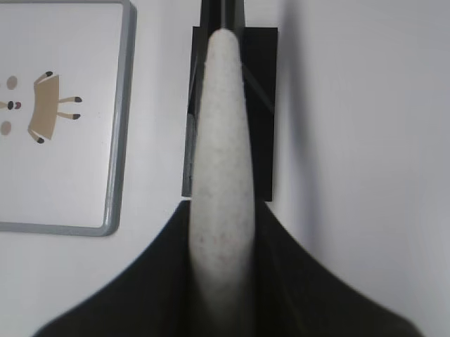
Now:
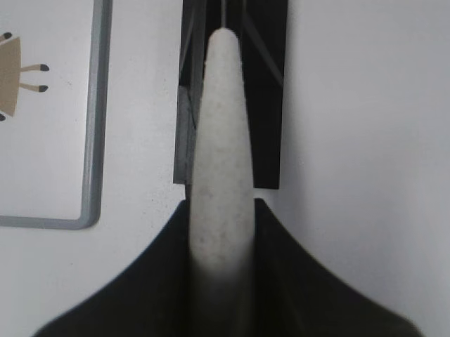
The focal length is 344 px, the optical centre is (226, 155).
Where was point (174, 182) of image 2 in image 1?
[183, 195]
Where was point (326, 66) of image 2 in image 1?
[312, 97]
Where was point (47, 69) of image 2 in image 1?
[80, 100]
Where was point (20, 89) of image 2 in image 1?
[58, 117]
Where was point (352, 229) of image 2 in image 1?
[338, 237]
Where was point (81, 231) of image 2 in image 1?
[102, 238]
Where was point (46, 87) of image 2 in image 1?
[79, 115]
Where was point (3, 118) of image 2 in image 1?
[42, 141]
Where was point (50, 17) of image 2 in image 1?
[84, 59]
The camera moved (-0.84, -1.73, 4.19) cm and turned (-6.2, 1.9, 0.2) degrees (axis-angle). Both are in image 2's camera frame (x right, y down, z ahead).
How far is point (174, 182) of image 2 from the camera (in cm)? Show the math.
Same point in image 1: (183, 195)
Lens distortion: small
Without the rotation = (183, 195) rotated by (6.2, -1.9, -0.2) degrees = (172, 158)
Parallax in y = 158 - 182 = -24 px
Pixels from centre = 158 - 155 = 3 px
Depth = (focal length * move down - pixels from centre * move ahead) / parallax = (344 * (-1.73) - 3 * 4.19) / (-24) = (-595.12 - 12.57) / (-24) = -607.69 / (-24) = 25.3 cm
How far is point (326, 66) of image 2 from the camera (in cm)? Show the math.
Same point in image 1: (312, 97)
Lens distortion: small
Without the rotation = (312, 97) rotated by (6.2, -1.9, -0.2) degrees = (302, 58)
Parallax in x = 302 - 326 = -24 px
Pixels from centre = 302 - 226 = 76 px
Depth = (focal length * move right - pixels from centre * move ahead) / parallax = (344 * (-0.84) - 76 * 4.19) / (-24) = (-288.96 - 318.44) / (-24) = -607.4 / (-24) = 25.3 cm
